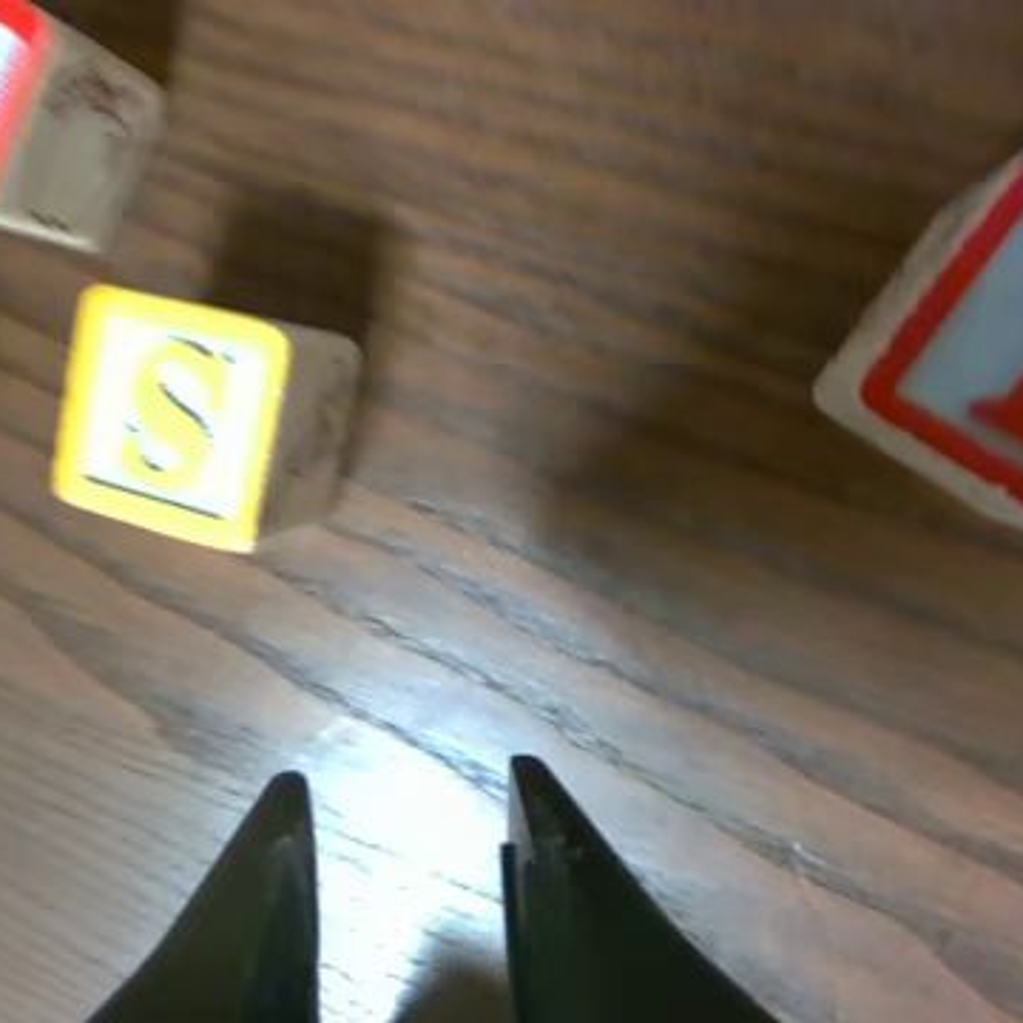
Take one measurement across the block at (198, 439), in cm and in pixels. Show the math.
True span ≈ 3.0 cm
Endpoints: (178, 536), (225, 314)
Span in the image = √((225 - 178)² + (536 - 314)²) = 227 px
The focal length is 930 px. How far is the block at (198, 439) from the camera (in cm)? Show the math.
Distance = focal length × true span / span in the image = 930 × 3.0 / 227 = 12.3 cm
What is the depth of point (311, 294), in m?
0.144
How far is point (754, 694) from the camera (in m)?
0.131
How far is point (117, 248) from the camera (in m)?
0.154
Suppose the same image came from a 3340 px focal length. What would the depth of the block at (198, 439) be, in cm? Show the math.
Distance = focal length × true span / span in the image = 3340 × 3.0 / 227 = 44.1 cm
